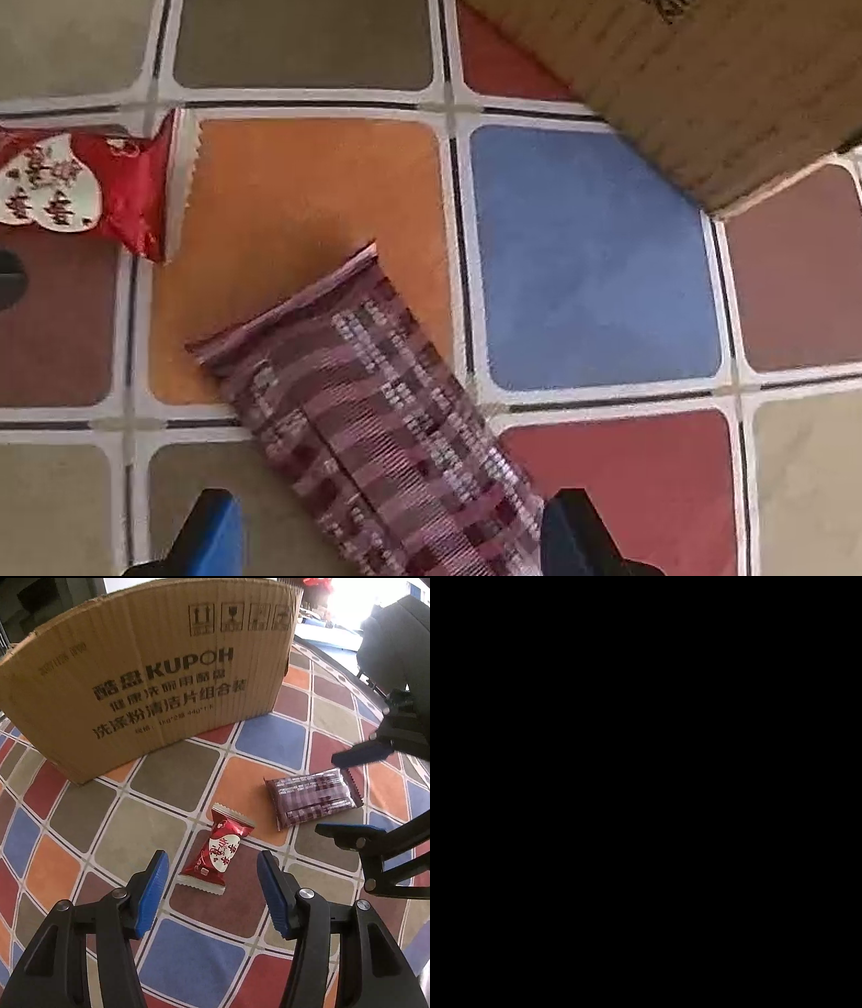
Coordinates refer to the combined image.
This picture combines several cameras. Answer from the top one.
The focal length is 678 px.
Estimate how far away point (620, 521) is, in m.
0.151
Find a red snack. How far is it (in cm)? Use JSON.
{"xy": [64, 192], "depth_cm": 12.7}
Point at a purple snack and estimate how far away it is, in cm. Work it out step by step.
Position in the image: (382, 456)
Edge pixels: (320, 532), (486, 420)
Apparent span = √((486 − 320)² + (532 − 420)²) = 200 px
Actual span ≈ 4.2 cm
Depth = focal length × actual span / apparent span = 678 × 4.2 / 200 = 14.2 cm
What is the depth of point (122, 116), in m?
0.153
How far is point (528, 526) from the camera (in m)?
0.138
